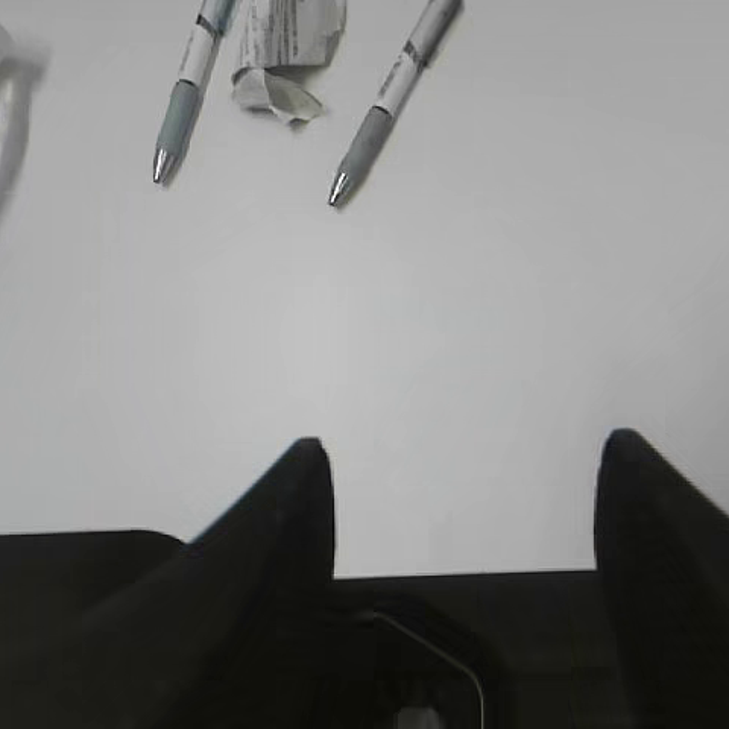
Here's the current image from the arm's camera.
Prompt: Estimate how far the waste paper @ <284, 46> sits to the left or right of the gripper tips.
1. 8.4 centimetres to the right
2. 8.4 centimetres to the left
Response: 2.

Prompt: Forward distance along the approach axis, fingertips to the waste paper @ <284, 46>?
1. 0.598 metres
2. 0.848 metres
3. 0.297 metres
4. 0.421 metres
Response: 3.

